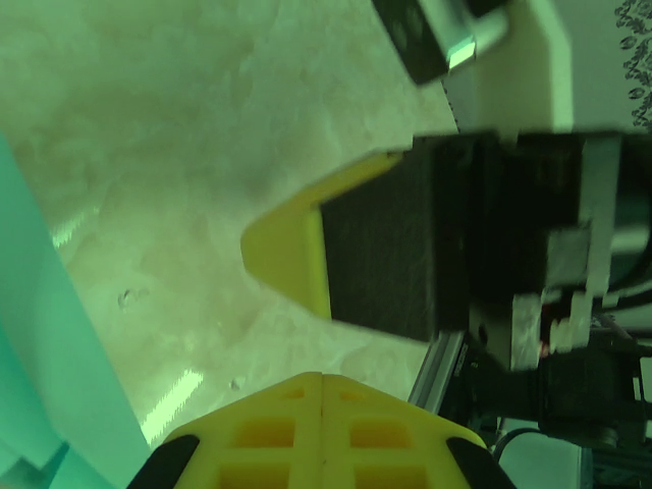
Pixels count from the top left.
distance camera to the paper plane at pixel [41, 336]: 14.3 cm
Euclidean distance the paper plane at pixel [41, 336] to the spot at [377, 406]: 13.1 cm
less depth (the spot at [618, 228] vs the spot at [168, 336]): The spot at [618, 228]
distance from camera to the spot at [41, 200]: 14.9 cm
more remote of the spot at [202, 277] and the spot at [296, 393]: The spot at [202, 277]
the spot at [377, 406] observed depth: 7.4 cm
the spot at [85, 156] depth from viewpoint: 16.2 cm
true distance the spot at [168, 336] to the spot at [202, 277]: 3.2 cm
